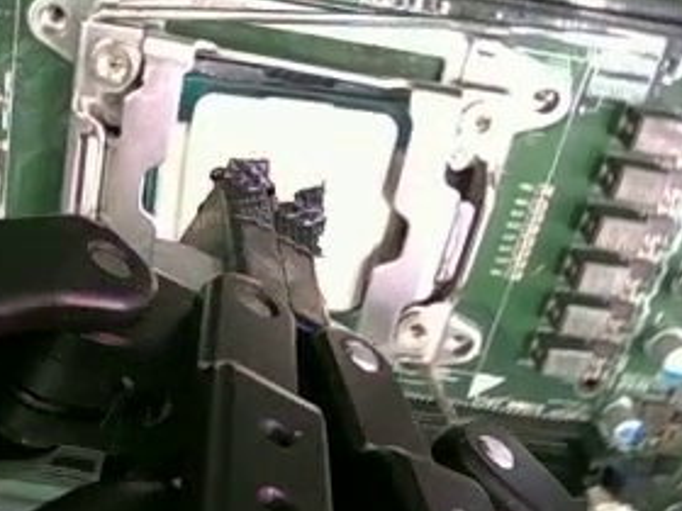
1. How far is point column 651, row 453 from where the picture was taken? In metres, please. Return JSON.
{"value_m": 0.237}
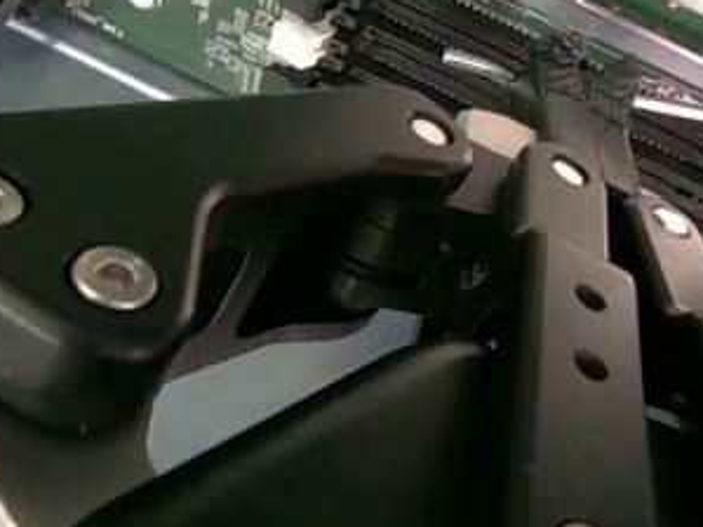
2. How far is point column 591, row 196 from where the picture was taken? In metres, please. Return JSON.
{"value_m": 0.113}
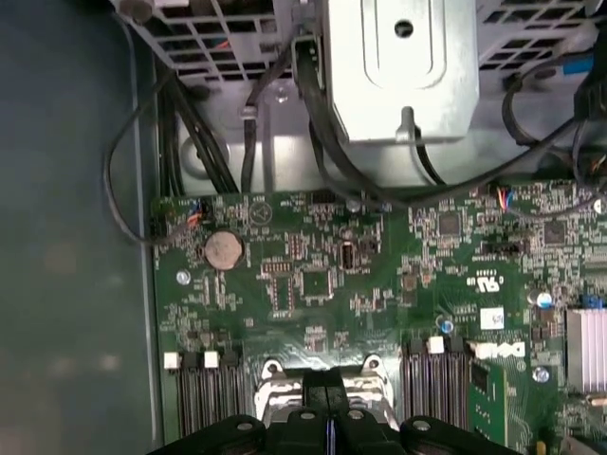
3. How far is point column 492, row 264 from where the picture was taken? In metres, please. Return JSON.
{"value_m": 0.205}
